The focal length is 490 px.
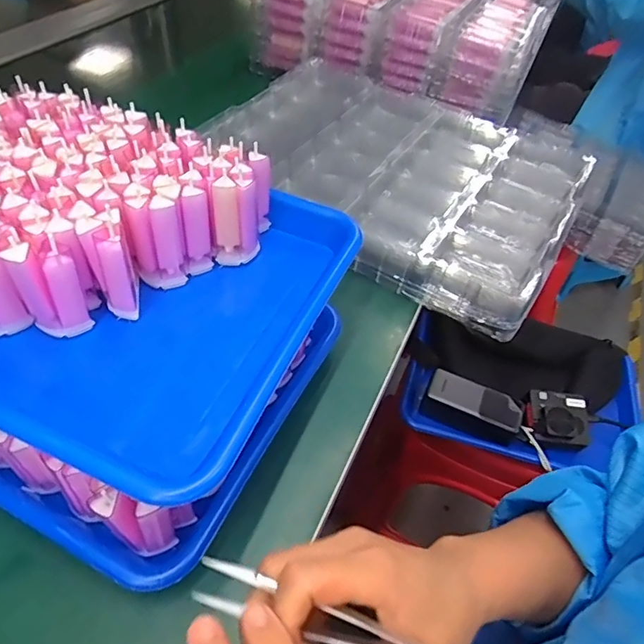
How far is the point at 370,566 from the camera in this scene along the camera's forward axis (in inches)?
9.29

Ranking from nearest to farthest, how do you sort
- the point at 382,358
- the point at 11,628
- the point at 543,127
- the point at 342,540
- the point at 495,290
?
1. the point at 342,540
2. the point at 11,628
3. the point at 495,290
4. the point at 382,358
5. the point at 543,127

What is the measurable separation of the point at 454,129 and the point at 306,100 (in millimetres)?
203

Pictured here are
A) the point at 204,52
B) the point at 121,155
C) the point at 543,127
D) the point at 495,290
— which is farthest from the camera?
the point at 204,52

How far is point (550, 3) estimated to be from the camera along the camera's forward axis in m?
1.12

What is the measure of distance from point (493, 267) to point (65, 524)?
16.05 inches

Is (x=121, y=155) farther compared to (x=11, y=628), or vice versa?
(x=121, y=155)

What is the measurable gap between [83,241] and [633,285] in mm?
1635

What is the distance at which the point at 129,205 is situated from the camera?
30.7cm

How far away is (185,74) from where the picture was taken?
195.8 cm

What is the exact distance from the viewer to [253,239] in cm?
36.9

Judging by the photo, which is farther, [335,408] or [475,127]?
[475,127]

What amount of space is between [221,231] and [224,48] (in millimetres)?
1733

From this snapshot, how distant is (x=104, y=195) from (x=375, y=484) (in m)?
0.95

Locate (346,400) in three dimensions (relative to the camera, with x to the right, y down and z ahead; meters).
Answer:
(0.028, 0.086, 0.544)

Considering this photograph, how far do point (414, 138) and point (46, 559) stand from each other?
53.9 cm

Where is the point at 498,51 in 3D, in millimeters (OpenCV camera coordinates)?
(238, -366, 646)

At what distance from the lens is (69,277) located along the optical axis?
0.29 meters

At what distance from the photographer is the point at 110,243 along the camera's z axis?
0.943 feet

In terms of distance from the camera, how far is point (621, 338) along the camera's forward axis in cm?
161.8

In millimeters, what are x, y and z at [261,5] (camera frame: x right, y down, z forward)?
(-94, -490, 748)

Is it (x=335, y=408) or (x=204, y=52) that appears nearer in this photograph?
(x=335, y=408)

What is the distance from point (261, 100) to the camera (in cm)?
62.6
